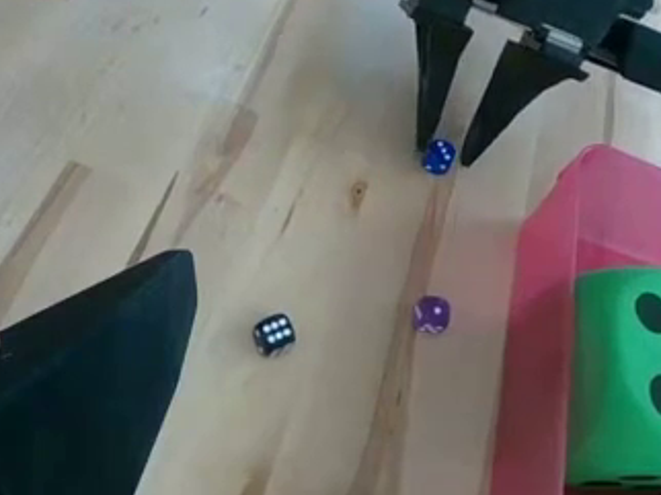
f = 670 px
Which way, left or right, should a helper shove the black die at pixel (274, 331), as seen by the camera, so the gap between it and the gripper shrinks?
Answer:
right
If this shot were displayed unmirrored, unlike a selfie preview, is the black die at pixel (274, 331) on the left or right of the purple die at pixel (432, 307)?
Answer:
left
